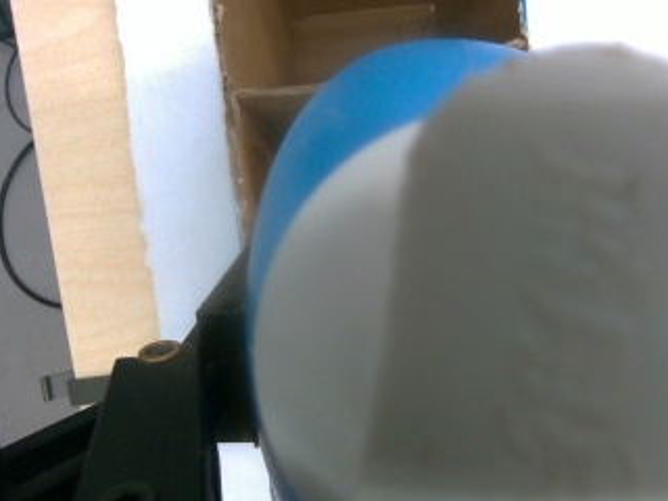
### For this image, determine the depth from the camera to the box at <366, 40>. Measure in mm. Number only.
304

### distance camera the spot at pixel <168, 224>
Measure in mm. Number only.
335

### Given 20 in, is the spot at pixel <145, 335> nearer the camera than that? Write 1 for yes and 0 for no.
1

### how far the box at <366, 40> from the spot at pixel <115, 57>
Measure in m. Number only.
0.182

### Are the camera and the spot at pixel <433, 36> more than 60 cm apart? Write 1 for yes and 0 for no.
0

